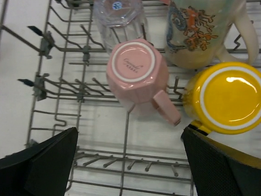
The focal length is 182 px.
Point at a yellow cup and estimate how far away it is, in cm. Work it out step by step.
Position in the image: (228, 95)
Edge pixels: (213, 65), (242, 132)
Size in the image = √((242 - 213)² + (132 - 65)²) = 73 px
True size ≈ 8.1 cm
Distance = focal length · true size / size in the image = 182 · 8.1 / 73 = 20.2 cm
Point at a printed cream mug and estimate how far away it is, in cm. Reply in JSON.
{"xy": [200, 26], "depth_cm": 19.8}
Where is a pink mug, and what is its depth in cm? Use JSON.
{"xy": [136, 70], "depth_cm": 19.3}
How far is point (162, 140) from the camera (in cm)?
32.9
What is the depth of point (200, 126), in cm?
21.4
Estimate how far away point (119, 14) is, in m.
0.235
